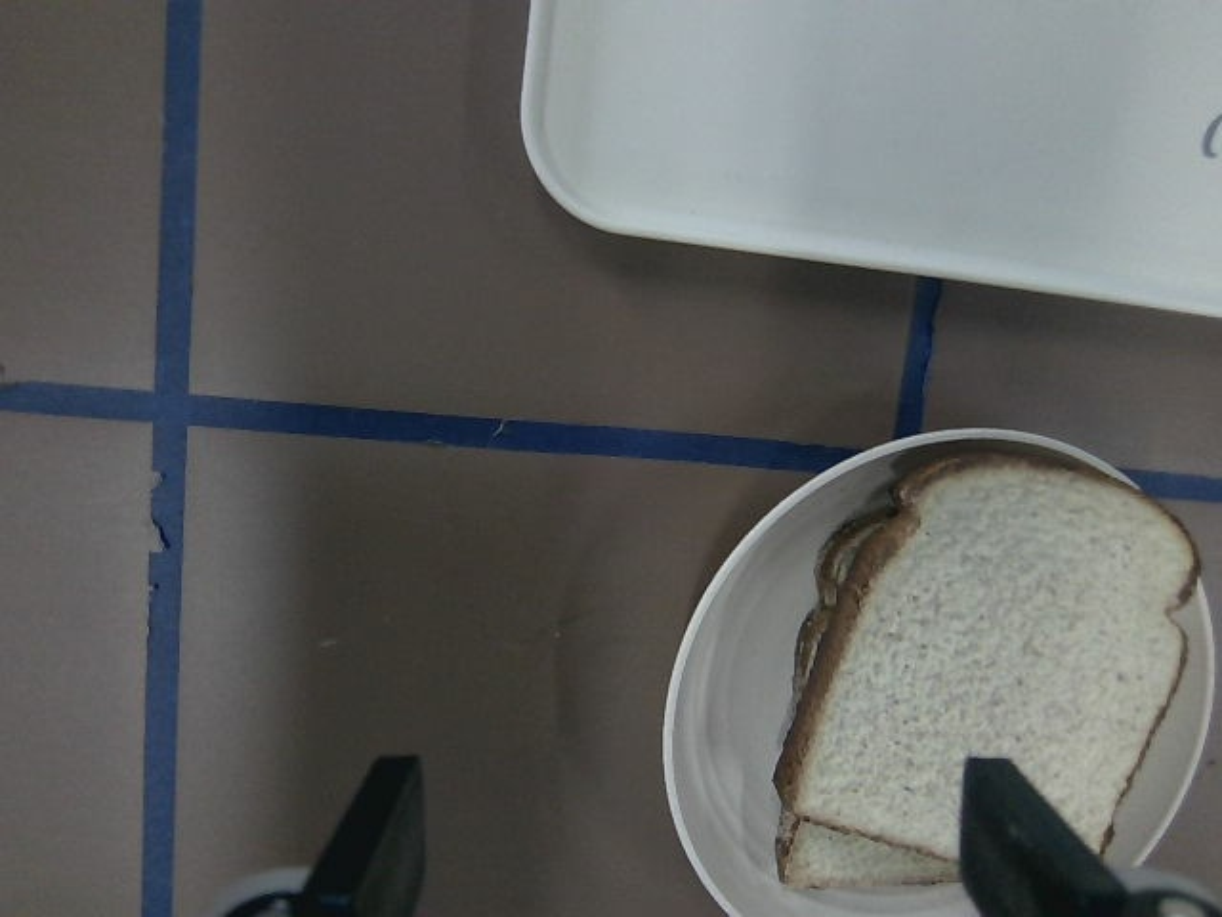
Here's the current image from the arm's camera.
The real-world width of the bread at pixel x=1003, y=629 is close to 0.108 m.
